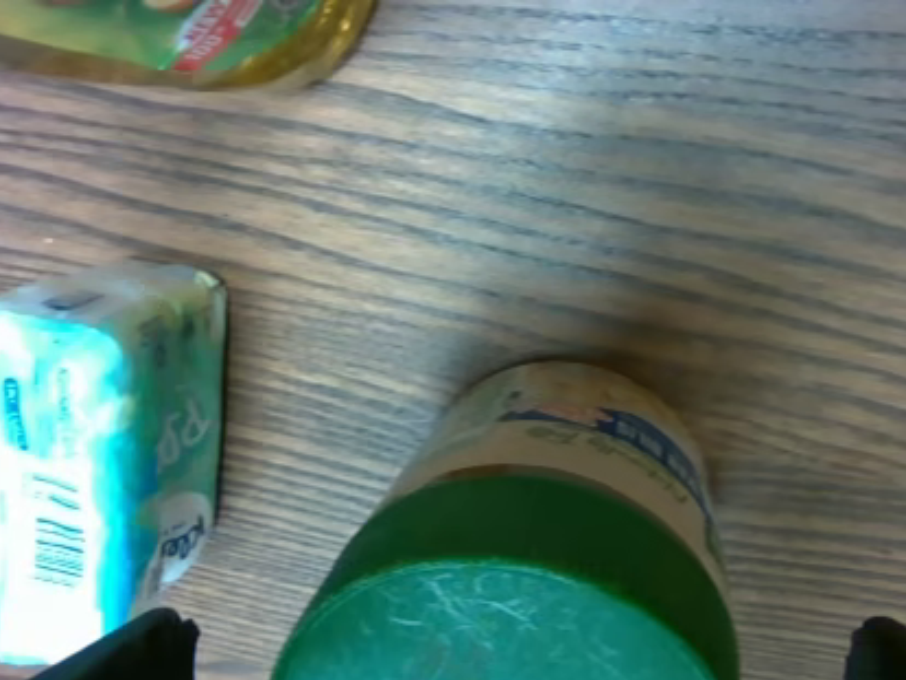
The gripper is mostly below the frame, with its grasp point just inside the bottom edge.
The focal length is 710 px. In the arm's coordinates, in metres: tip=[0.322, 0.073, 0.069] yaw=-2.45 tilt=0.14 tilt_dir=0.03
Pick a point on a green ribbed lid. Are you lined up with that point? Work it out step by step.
Green ribbed lid: at (510, 654)
Going straight down, the gripper lands at: (535, 650)
Offset right in the image ≈ -0.002 m
Offset up in the image ≈ 0.004 m
Image right, in the arm's axes = (cos(yaw), sin(yaw)) = (cos(-2.45), sin(-2.45)) = (-0.770, -0.638)
Image up, in the arm's axes = (-sin(yaw), cos(yaw)) = (0.638, -0.770)
Move = offset right × image right + offset up × image up = -0.002 × (-0.770, -0.638) + 0.004 × (0.638, -0.770) = (0.004, -0.002) m
Goal = tip + move = (0.322, 0.073) + (0.004, -0.002) = (0.326, 0.071) m
Distance to move = √(0.004² + (-0.002)²) = 0.004 m
Lined up (within 0.02 m)? 0.004 < 0.02, so yes
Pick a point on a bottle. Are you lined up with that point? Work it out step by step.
Bottle: at (208, 44)
Going straight down, the gripper lands at: (535, 650)
Offset right in the image ≈ -0.056 m
Offset up in the image ≈ 0.079 m
Image right, in the arm's axes = (cos(yaw), sin(yaw)) = (cos(-2.45), sin(-2.45)) = (-0.770, -0.638)
Image up, in the arm's axes = (-sin(yaw), cos(yaw)) = (0.638, -0.770)
Move = offset right × image right + offset up × image up = -0.056 × (-0.770, -0.638) + 0.079 × (0.638, -0.770) = (0.094, -0.025) m
Goal = tip + move = (0.322, 0.073) + (0.094, -0.025) = (0.416, 0.048) m
Distance to move = √(0.094² + (-0.025)²) = 0.097 m
Lined up (within 0.02 m)? 0.097 ≥ 0.02, so no
